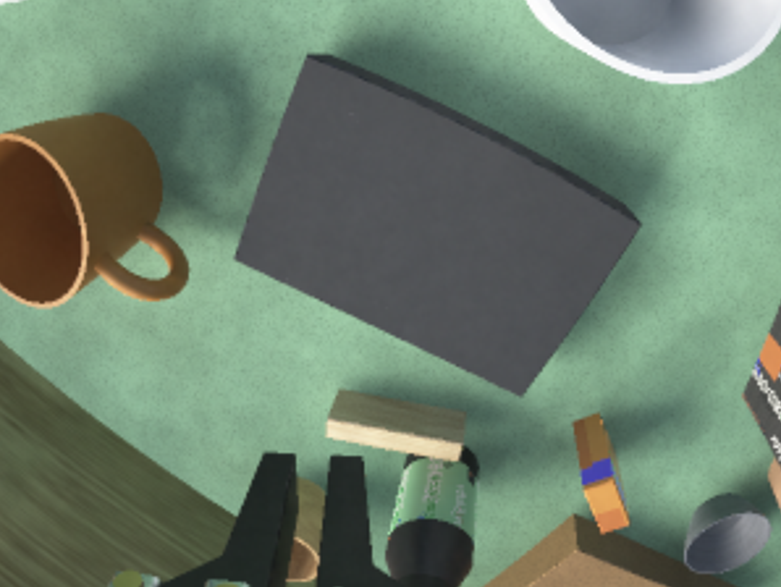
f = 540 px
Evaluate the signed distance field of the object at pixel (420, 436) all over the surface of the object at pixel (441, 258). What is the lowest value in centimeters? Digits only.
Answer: 4.0
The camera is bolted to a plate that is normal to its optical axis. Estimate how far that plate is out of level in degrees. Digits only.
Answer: 27
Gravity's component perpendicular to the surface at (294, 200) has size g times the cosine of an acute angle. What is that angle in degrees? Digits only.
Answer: 0
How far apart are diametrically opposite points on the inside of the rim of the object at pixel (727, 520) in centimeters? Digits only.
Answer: 5.9
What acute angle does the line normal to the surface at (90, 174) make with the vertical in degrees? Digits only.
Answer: 89
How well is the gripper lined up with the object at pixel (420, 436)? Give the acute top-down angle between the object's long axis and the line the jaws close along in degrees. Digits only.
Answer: 4
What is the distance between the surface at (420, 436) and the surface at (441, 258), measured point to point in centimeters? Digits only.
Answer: 9.8
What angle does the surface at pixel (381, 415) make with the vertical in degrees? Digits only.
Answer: 1
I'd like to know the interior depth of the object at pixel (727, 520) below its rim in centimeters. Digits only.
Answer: 2.5
